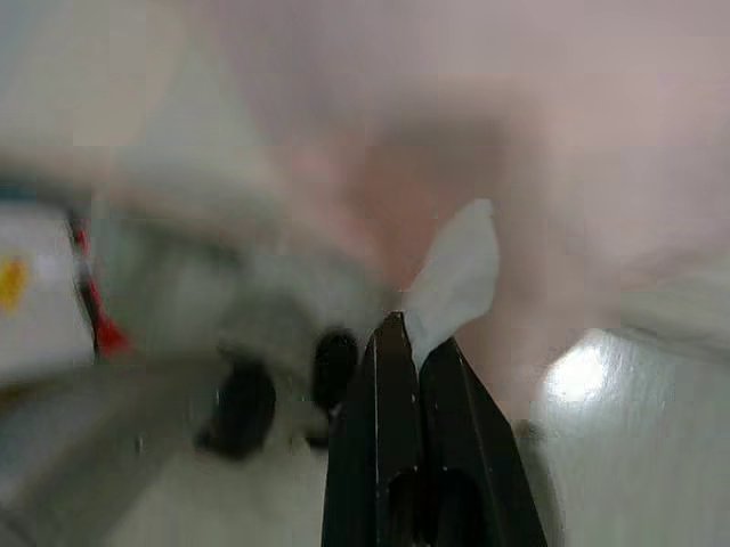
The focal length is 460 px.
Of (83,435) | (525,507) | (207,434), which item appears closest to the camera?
(525,507)

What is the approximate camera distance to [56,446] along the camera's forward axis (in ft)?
0.701

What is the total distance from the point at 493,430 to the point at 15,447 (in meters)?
0.225

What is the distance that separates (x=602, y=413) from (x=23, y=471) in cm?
61.1

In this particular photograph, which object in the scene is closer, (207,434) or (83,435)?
(83,435)

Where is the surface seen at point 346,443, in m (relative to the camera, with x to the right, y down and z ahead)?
(-0.003, 0.025, 0.065)

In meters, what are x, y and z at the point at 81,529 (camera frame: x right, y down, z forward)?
(-0.133, 0.123, 0.216)

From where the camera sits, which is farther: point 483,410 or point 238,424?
point 238,424

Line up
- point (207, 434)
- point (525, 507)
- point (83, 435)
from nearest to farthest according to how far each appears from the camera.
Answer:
1. point (525, 507)
2. point (83, 435)
3. point (207, 434)

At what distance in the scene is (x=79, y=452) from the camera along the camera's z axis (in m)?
0.221

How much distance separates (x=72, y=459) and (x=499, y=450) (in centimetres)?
22.7

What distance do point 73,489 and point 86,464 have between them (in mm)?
12

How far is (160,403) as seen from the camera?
302 millimetres

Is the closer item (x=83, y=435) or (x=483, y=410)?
(x=483, y=410)

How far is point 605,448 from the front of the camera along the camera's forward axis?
59.4cm

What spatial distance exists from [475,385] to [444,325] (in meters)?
0.013

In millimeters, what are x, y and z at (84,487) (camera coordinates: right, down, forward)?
(-134, 105, 218)

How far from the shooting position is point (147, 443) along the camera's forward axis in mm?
268

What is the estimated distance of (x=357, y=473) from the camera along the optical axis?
0.204ft

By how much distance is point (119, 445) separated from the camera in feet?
0.797

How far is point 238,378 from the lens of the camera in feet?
1.179

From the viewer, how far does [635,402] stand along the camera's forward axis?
587mm

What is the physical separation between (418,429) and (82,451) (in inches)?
8.71
